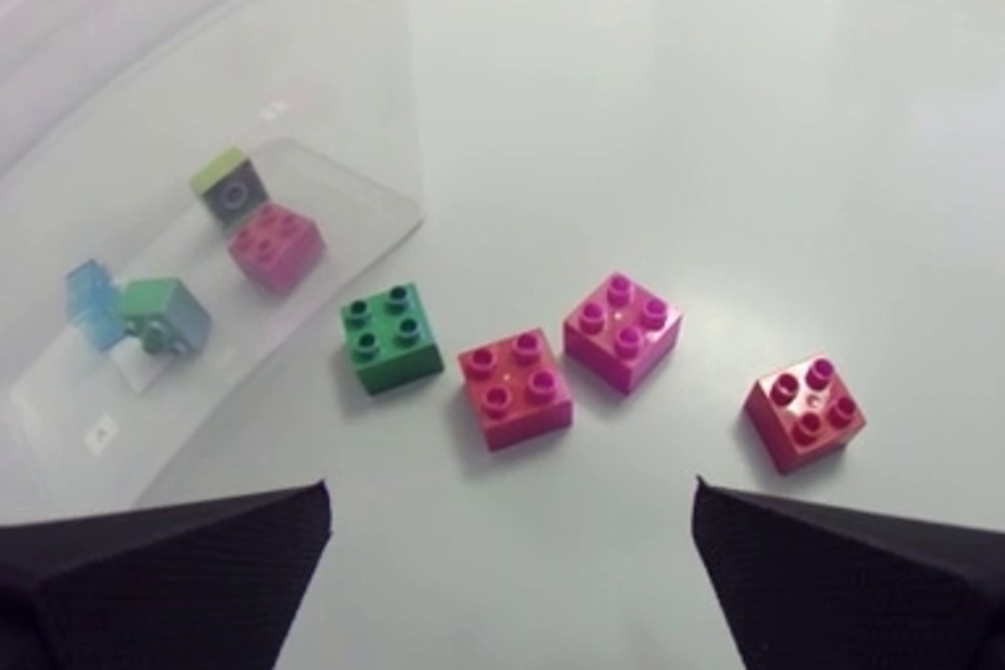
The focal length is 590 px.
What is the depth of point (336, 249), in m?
0.236
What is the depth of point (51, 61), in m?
0.094
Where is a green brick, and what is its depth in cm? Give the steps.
Pixel: (391, 341)
Edge pixels: (373, 293), (403, 382)
Size in the image = √((403 - 373)² + (382 - 293)²) = 94 px
Actual size ≈ 3.7 cm
Distance from the camera = focal length · actual size / size in the image = 590 · 3.7 / 94 = 23.2 cm
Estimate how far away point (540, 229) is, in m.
0.263
